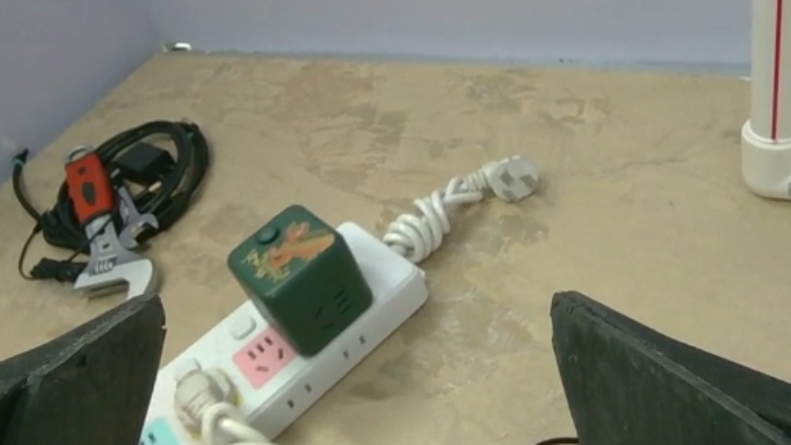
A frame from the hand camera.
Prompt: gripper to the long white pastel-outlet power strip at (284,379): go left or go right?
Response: left

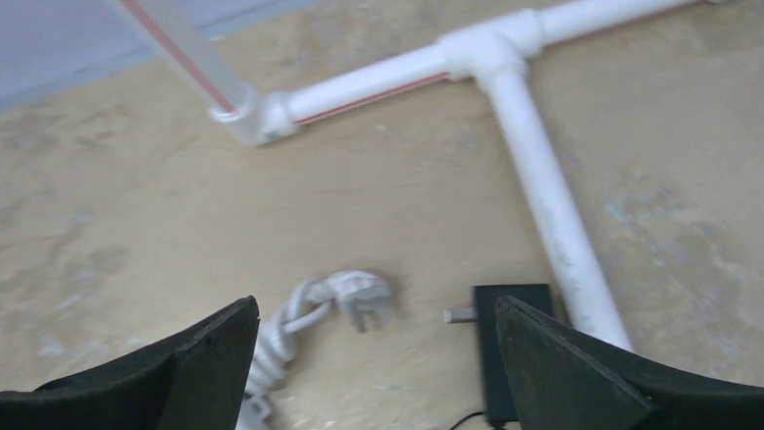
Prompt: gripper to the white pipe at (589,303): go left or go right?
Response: right

